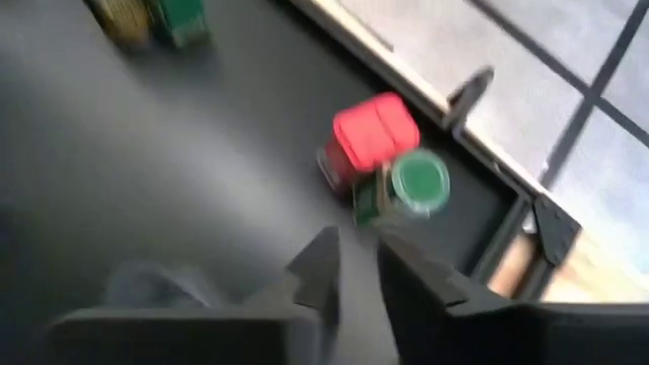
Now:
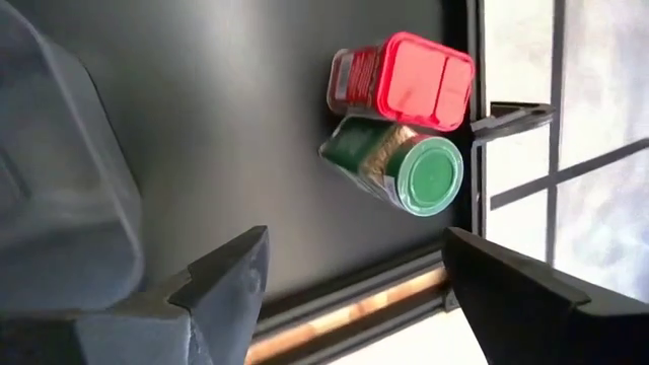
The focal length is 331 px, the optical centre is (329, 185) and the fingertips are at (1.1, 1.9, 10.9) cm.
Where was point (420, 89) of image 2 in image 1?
[373, 136]
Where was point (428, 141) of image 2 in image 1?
[402, 161]
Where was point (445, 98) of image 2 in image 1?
[394, 127]
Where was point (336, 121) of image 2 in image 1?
[349, 196]
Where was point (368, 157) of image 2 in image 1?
[378, 199]
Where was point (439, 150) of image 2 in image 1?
[411, 160]
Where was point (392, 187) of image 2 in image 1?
[402, 204]
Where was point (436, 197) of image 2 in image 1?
[435, 188]
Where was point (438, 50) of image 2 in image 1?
[365, 107]
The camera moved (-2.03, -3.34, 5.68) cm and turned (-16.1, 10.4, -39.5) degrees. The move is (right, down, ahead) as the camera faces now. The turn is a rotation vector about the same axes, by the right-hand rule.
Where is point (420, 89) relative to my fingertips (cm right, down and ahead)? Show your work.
Match in image 1: (373, 136)
Lens distortion: small
Without the rotation = (373, 136) rotated by (16.1, -10.4, 39.5) degrees = (372, 66)
Parallax in x = 372 − 420 = -48 px
Pixels from centre = 372 − 329 = 43 px
Depth = (focal length × move right − pixels from centre × move ahead) / parallax = (331 × (-2.03) − 43 × 5.68) / (-48) = (-671.93 − 244.24) / (-48) = -916.17 / (-48) = 19.1 cm
Right of the camera = (x − centre x) × depth / focal length = (420 − 329) × 19.1 / 331 = 5.3 cm
Down from the camera = (y − centre y) × depth / focal length = (89 − 185) × 19.1 / 331 = -5.5 cm
Offset = (right, down, depth) − fingertips = (5.3, -5.5, 19.1) − (1.1, 1.9, 10.9) = (4.2, -7.4, 8.2) cm
Would the fingertips close on that exact spot? no
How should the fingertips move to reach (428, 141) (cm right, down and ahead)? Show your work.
Match in image 1: (402, 161)
Lens distortion: small
Without the rotation = (402, 161) rotated by (16.1, -10.4, 39.5) degrees = (377, 106)
Parallax in x = 377 − 428 = -51 px
Pixels from centre = 377 − 329 = 48 px
Depth = (focal length × move right − pixels from centre × move ahead) / parallax = (331 × (-2.03) − 48 × 5.68) / (-51) = (-671.93 − 272.64) / (-51) = -944.57 / (-51) = 18.5 cm
Right of the camera = (x − centre x) × depth / focal length = (428 − 329) × 18.5 / 331 = 5.5 cm
Down from the camera = (y − centre y) × depth / focal length = (141 − 185) × 18.5 / 331 = -2.5 cm
Offset = (right, down, depth) − fingertips = (5.5, -2.5, 18.5) − (1.1, 1.9, 10.9) = (4.4, -4.4, 7.6) cm
Would the fingertips close on that exact spot? no
